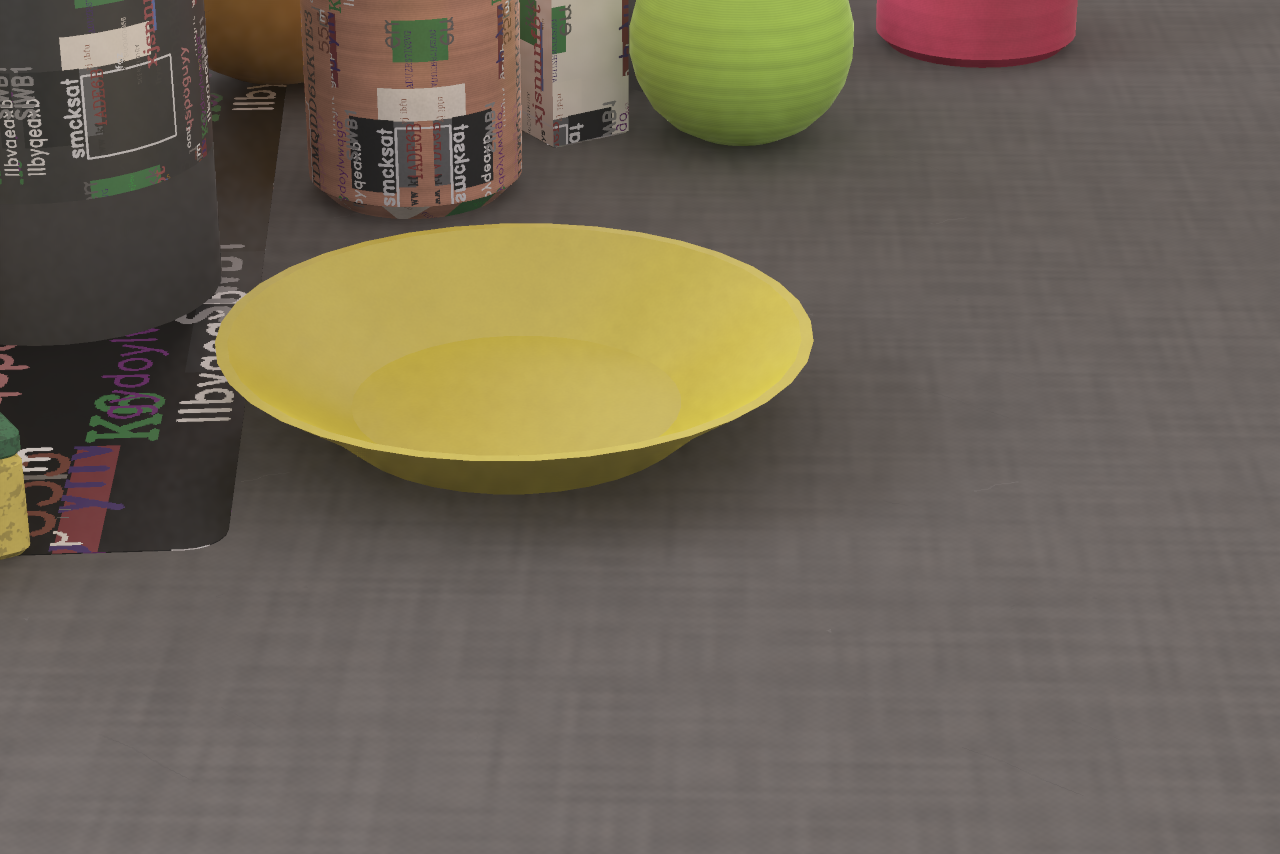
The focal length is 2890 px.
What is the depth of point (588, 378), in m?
0.737
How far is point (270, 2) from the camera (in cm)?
91.7
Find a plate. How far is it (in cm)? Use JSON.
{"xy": [514, 351], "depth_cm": 75.3}
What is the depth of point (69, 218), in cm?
75.2
